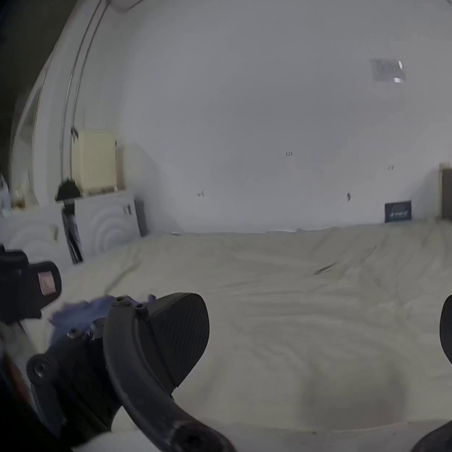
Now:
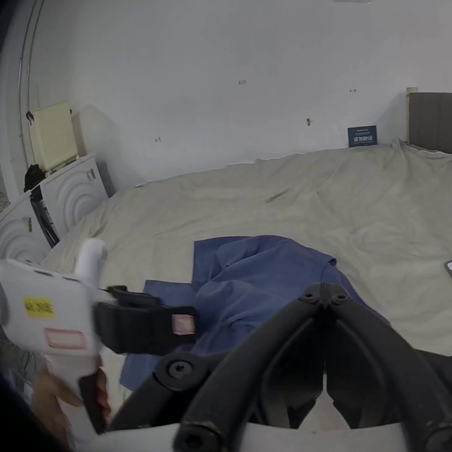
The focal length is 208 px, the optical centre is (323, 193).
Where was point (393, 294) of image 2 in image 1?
[440, 357]
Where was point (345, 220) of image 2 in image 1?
[392, 294]
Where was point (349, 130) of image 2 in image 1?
[386, 205]
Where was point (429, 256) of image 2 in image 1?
out of view
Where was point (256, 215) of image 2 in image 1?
[306, 285]
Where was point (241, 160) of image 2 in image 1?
[281, 228]
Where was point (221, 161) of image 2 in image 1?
[261, 226]
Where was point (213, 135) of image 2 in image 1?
[256, 200]
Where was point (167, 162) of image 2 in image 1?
[206, 217]
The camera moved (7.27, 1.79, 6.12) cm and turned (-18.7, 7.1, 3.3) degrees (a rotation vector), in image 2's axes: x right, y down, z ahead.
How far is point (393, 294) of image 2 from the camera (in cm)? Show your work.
Same point in image 1: (440, 357)
Lens distortion: too large to triangulate
Depth by eye ≈ 30.9 cm
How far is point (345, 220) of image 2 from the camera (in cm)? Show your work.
Same point in image 1: (392, 294)
Lens distortion: too large to triangulate
Depth by eye ≈ 49.9 cm
